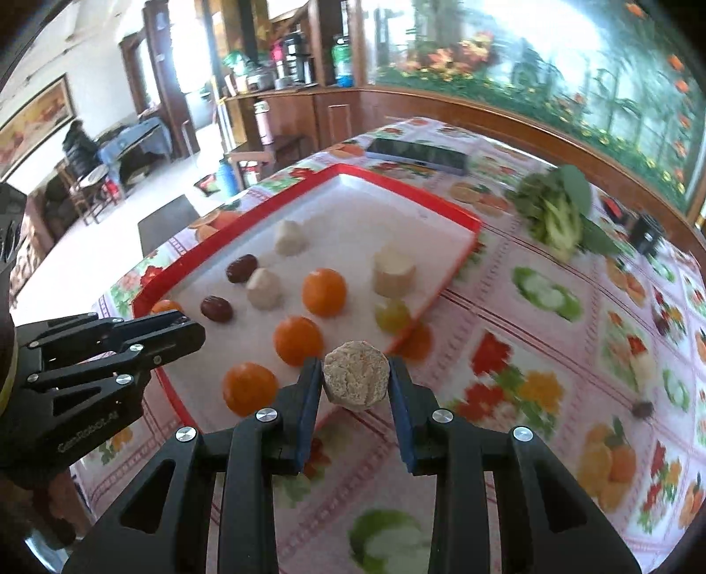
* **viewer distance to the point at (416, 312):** 20.7 centimetres
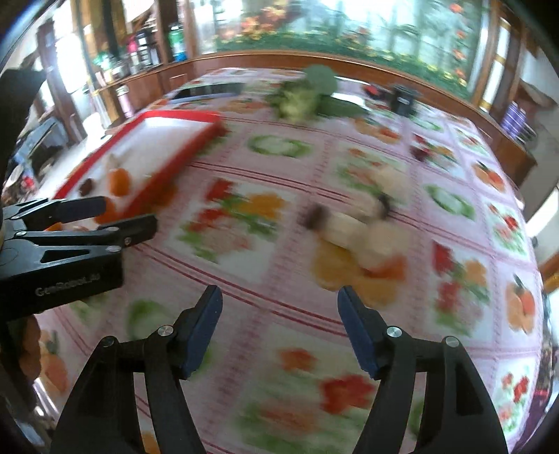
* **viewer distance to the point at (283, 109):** 28.8 centimetres
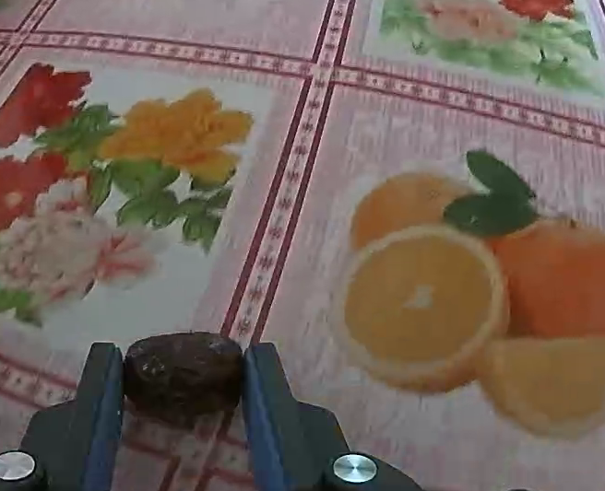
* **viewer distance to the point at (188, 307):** 13.8 centimetres
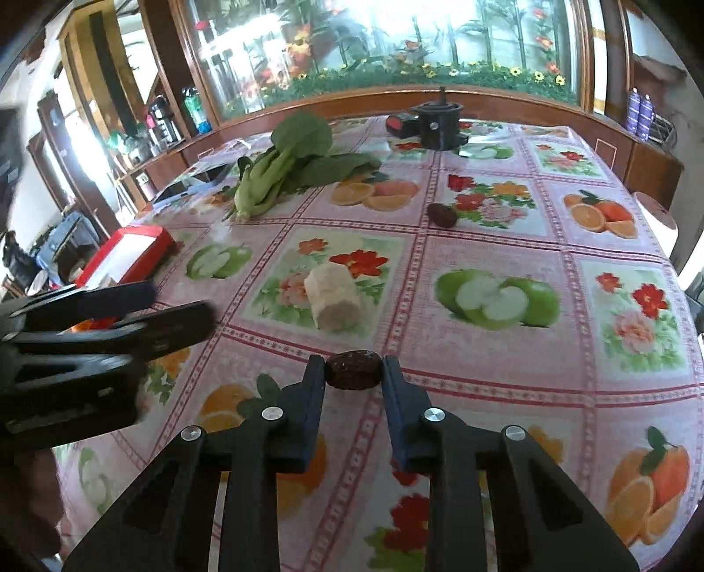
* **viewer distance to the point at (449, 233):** 19.9 centimetres
